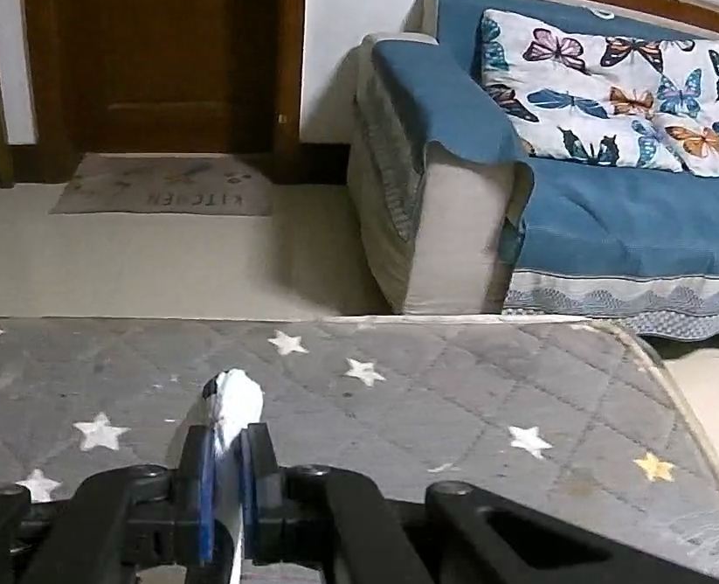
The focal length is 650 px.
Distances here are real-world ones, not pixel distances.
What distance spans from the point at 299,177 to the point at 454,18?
2.360ft

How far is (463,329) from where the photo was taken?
1.462 ft

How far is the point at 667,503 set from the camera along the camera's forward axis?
0.335 m

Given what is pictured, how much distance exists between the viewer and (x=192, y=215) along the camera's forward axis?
6.109 feet

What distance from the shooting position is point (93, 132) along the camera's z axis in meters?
2.091

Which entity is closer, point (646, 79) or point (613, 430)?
point (613, 430)

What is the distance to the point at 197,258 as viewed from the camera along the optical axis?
1690mm

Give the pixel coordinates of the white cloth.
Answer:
[231,405]

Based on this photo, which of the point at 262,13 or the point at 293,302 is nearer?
the point at 293,302

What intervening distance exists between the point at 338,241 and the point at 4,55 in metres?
1.202

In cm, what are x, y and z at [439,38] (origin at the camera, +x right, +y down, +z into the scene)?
(25.5, -72.7, 179.1)

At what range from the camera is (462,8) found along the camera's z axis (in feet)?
5.782

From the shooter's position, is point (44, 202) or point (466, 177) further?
point (44, 202)

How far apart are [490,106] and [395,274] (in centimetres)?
42.1

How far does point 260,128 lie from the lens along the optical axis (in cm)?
221.4

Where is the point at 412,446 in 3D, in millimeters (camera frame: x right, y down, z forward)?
(31, 85, 354)

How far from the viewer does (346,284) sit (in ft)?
5.426

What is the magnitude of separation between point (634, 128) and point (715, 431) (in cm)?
87.5
